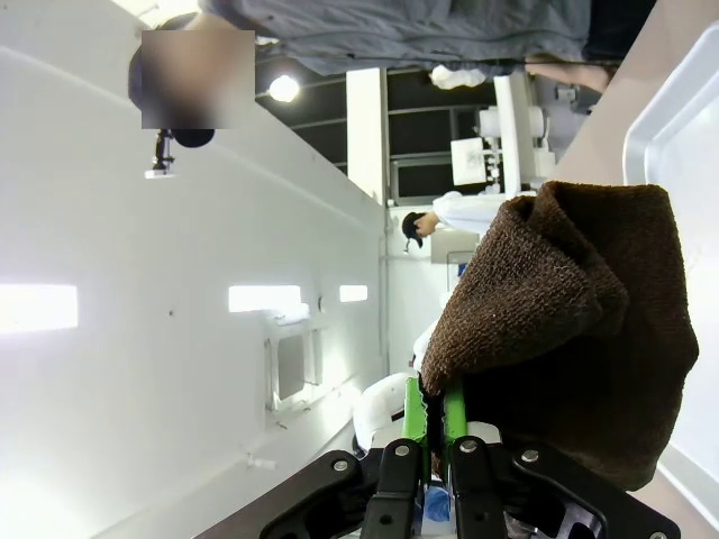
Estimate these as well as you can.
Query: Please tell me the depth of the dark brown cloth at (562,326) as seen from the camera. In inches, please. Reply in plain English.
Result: The estimated depth of the dark brown cloth at (562,326) from the camera is 4.3 in.
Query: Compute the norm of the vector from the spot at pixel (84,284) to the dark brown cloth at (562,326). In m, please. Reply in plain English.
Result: In the real scene, the spot at pixel (84,284) and the dark brown cloth at (562,326) are separated by 1.835 m, point to point.
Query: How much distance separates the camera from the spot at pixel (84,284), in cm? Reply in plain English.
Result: The range from the camera to the spot at pixel (84,284) is 149.2 cm.
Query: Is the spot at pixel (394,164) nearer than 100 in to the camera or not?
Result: No.
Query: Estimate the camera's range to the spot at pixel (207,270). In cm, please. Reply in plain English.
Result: Seen from the camera, the spot at pixel (207,270) lies at a depth of 237.1 cm.
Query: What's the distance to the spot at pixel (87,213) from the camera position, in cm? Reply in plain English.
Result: Looking through the camera, the spot at pixel (87,213) is about 150.2 cm away.
